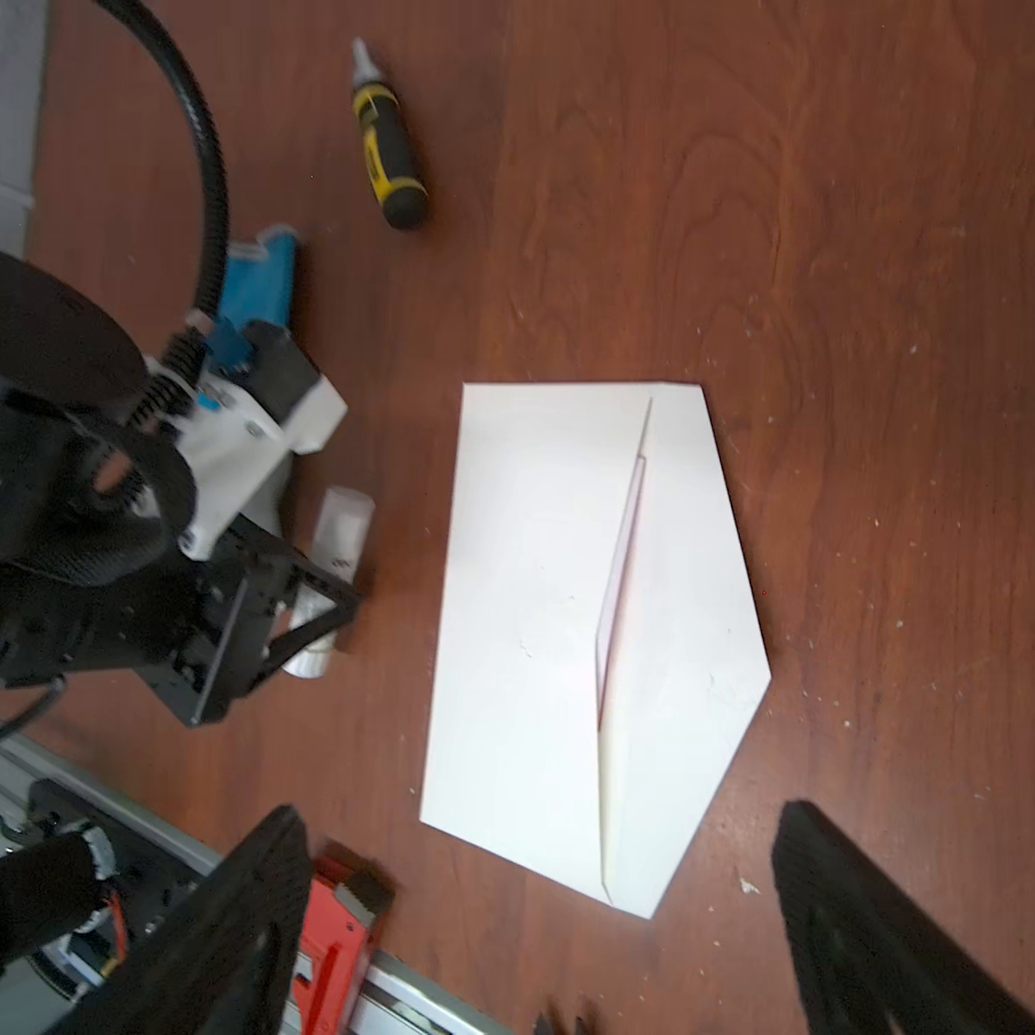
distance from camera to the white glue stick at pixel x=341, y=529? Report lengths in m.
0.325 metres
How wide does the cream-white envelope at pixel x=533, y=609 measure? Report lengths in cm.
16.4 centimetres
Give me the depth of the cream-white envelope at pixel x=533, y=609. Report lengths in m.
0.289 metres
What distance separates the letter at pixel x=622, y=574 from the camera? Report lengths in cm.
26.8 centimetres
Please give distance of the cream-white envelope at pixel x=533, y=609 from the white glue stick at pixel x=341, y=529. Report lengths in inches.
4.7 inches
